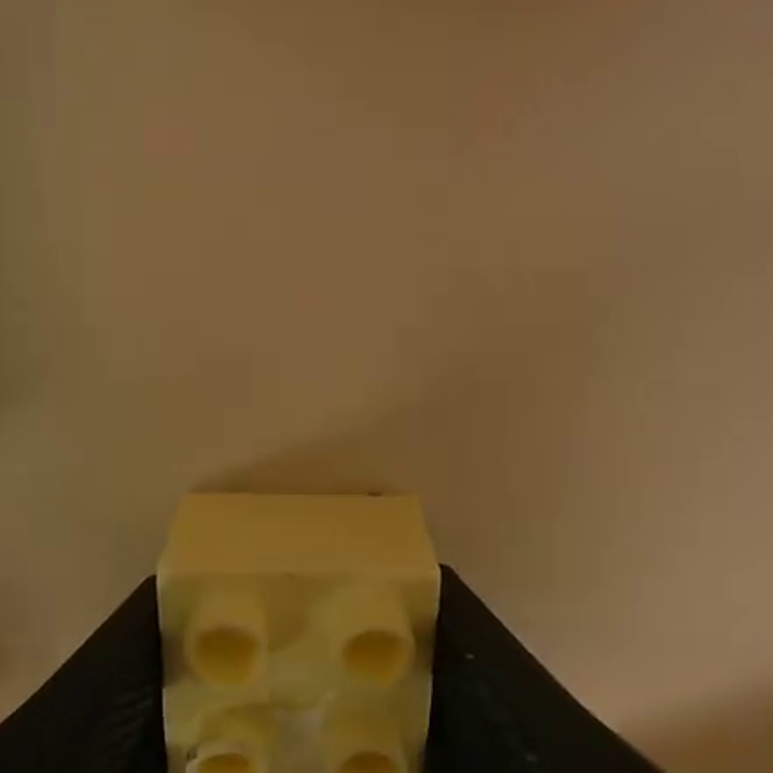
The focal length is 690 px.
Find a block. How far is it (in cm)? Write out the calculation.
Pixel: (298, 598)
Edge pixels: (162, 632), (432, 632)
Apparent span = 432 − 162 = 270 px
Real span ≈ 3.1 cm
Depth = focal length × real span / apparent span = 690 × 3.1 / 270 = 7.9 cm
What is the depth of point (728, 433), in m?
0.092
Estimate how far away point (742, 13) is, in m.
0.078
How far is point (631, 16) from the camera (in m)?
0.079
